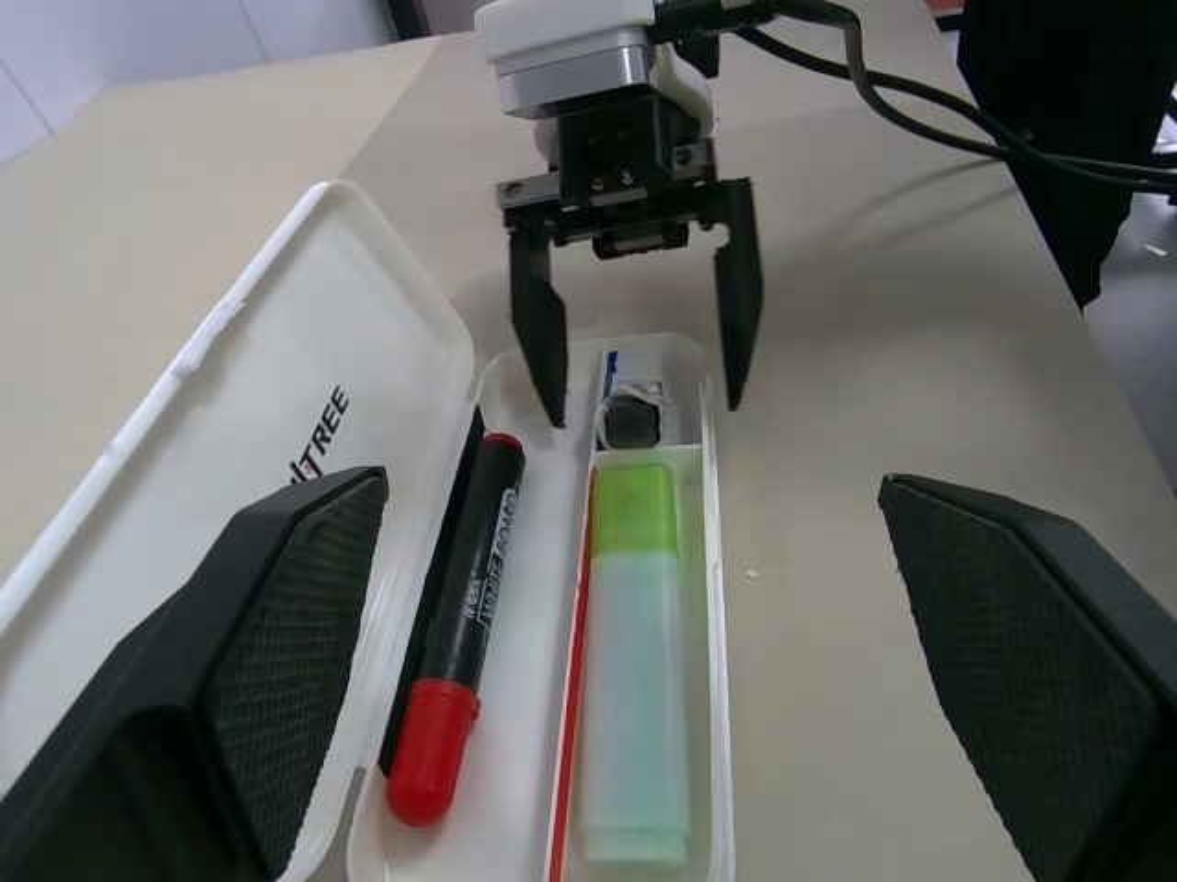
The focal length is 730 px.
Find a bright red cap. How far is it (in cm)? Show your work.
Pixel: (444, 706)
Endpoints: (397, 743), (461, 762)
Size in pixels = √((461 − 397)² + (762 − 743)²) = 67 px
Real size ≈ 1.7 cm
Distance = focal length × real size ÷ size in pixels = 730 × 1.7 ÷ 67 = 18.5 cm
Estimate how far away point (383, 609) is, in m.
0.207
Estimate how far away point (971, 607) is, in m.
0.080
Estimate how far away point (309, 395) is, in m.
0.198
